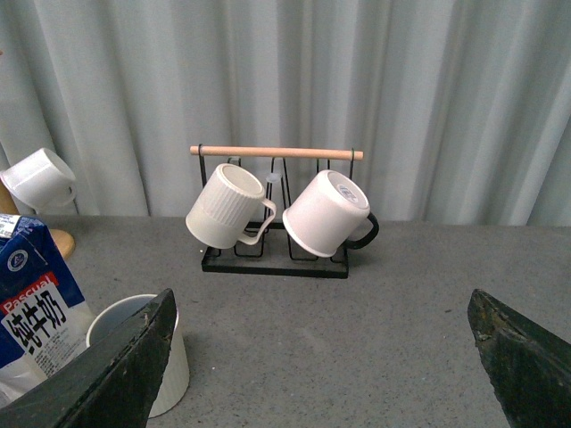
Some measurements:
(1) Estimate the camera's range to point (366, 61). (Unit: centimetres)
Solution: 56.9
(2) Taking depth into account, what's the distance between point (30, 372) and point (398, 138) (centimetres)?
Solution: 59.8
(3) what is distance between point (486, 236) and point (150, 316)
(Unit: centimetres)
Solution: 69.2
(4) Report the depth value at point (30, 372). (Unit: centimetres)
Solution: 28.0
